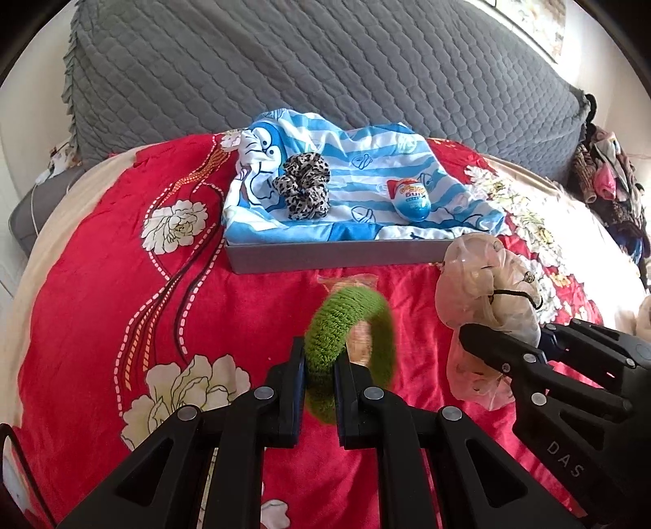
[request] Need to know how much deeper the grey quilted cover at (x=325, y=73) is than the grey tray at (x=325, y=256).
(1) 216 mm
(2) 148 mm
[reply] (1) 216 mm
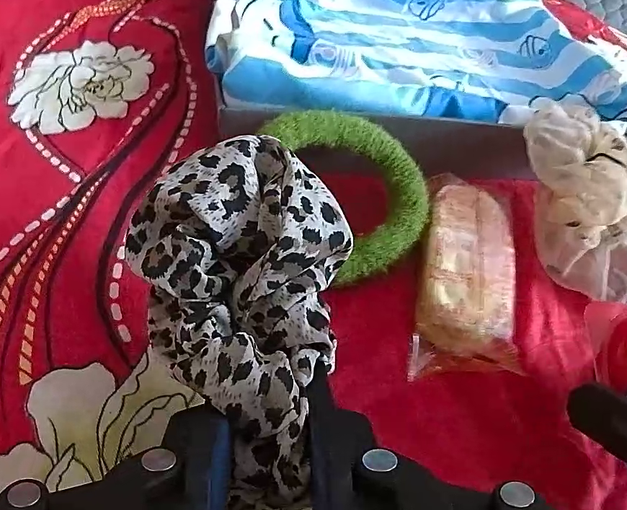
[request] Need to know how much deeper the spot at (x=177, y=182) is than the spot at (x=260, y=433).
(1) 80 mm
(2) 12 mm
(3) 22 mm
(4) 42 mm
[reply] (3) 22 mm
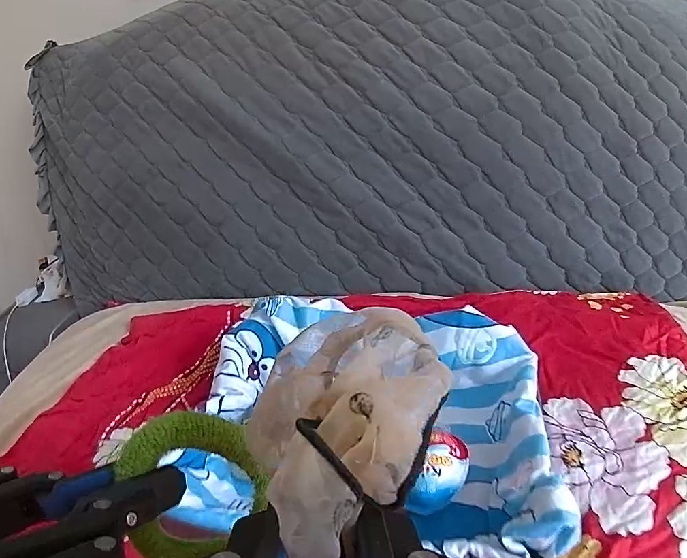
[request] Need to know how much deeper the spot at (x=285, y=288) is than the spot at (x=259, y=377).
(1) 778 mm
(2) 276 mm
(3) 463 mm
(4) 1308 mm
[reply] (2) 276 mm
